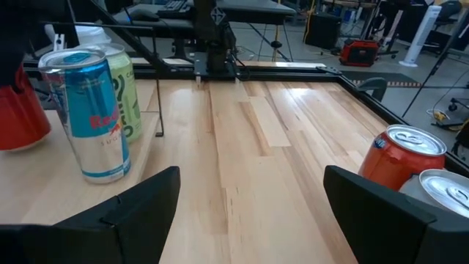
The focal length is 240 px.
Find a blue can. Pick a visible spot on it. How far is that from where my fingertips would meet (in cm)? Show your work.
Where the fingertips would meet: pixel (255, 174), depth ≈ 10.9 cm
Blue can: pixel (74, 68), depth ≈ 19.5 cm
Forward = object depth - fingertip depth = 19.5 - 10.9 = 8.6 cm
Right of the fingertips ≈ -14.2 cm
Down from the fingertips ≈ -7.2 cm
Total distance = sqrt(forward^2 + right^2 + down^2) = sqrt(8.6^2 + (-14.2)^2 + (-7.2)^2) = 18.1 cm
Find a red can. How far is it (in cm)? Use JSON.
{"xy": [25, 129], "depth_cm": 28.5}
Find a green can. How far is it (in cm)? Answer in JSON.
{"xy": [119, 61], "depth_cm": 26.7}
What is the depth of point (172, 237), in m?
0.264
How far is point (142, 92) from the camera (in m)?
0.565
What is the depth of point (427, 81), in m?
3.302
